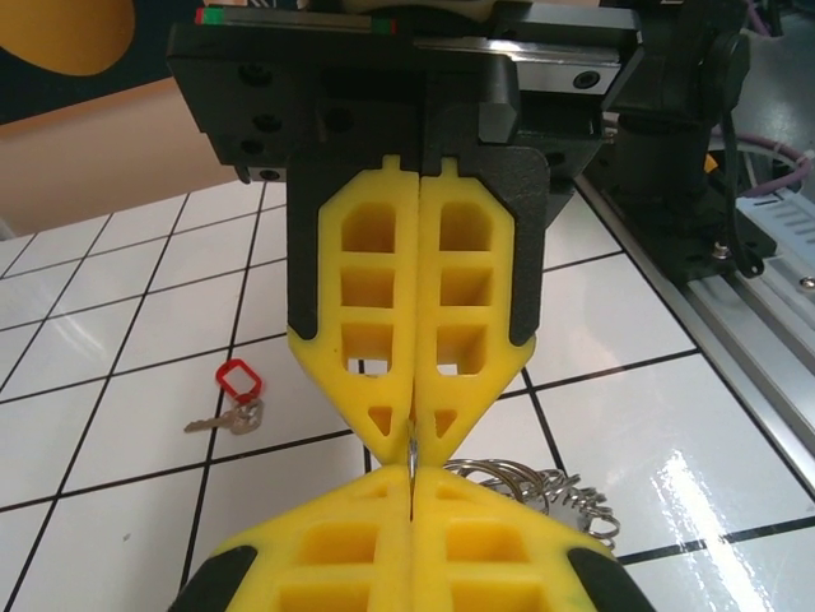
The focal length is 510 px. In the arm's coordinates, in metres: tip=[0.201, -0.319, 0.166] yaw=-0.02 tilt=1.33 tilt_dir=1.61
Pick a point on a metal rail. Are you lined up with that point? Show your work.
Metal rail: at (760, 304)
Going straight down, the gripper lands: below the image
Error right in the image ≈ 0.183 m
Error up in the image ≈ 0.184 m
Image right, in the arm's axes = (cos(yaw), sin(yaw)) = (cos(-0.02), sin(-0.02)) = (1.000, -0.020)
Image up, in the arm's axes = (-sin(yaw), cos(yaw)) = (0.020, 1.000)
Move = error right * image right + error up * image up = 0.183 * (1.000, -0.020) + 0.184 * (0.020, 1.000) = (0.187, 0.180) m
Goal = tip + move = (0.201, -0.319) + (0.187, 0.180) = (0.388, -0.139) m
Distance to move = sqrt(0.187^2 + 0.180^2) = 0.260 m
Lined up (within 0.02 m)? 0.260 >= 0.02, so no
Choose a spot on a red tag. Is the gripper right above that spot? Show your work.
Red tag: at (238, 384)
Going straight down, the gripper lands: below the image
Error right in the image ≈ -0.155 m
Error up in the image ≈ 0.181 m
Image right, in the arm's axes = (cos(yaw), sin(yaw)) = (cos(-0.02), sin(-0.02)) = (1.000, -0.020)
Image up, in the arm's axes = (-sin(yaw), cos(yaw)) = (0.020, 1.000)
Move = error right * image right + error up * image up = -0.155 * (1.000, -0.020) + 0.181 * (0.020, 1.000) = (-0.151, 0.184) m
Goal = tip + move = (0.201, -0.319) + (-0.151, 0.184) = (0.050, -0.135) m
Distance to move = sqrt((-0.151)^2 + 0.184^2) = 0.238 m
Lined up (within 0.02 m)? 0.238 >= 0.02, so no
